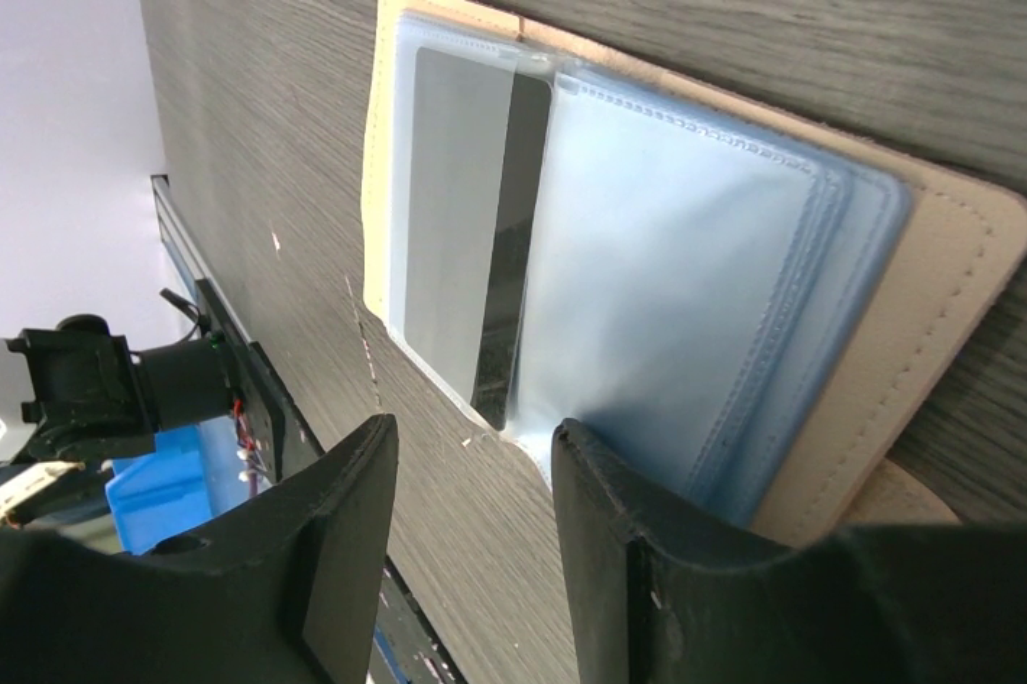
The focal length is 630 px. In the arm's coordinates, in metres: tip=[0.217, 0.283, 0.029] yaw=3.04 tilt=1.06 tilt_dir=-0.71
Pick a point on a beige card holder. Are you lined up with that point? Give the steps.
Beige card holder: at (966, 239)
Going straight down, the gripper lands at: (518, 416)
Gap right in the image ≈ 0.084 m
Gap up in the image ≈ 0.056 m
Image right, in the arm's axes = (cos(yaw), sin(yaw)) = (cos(3.04), sin(3.04)) = (-0.995, 0.101)
Image up, in the arm's axes = (-sin(yaw), cos(yaw)) = (-0.101, -0.995)
Move = gap right × image right + gap up × image up = 0.084 × (-0.995, 0.101) + 0.056 × (-0.101, -0.995) = (-0.089, -0.047) m
New position = tip + move = (0.217, 0.283) + (-0.089, -0.047) = (0.128, 0.236) m
Distance to move = √((-0.089)² + (-0.047)²) = 0.101 m
Lined up (within 0.02 m)? 0.101 ≥ 0.02, so no
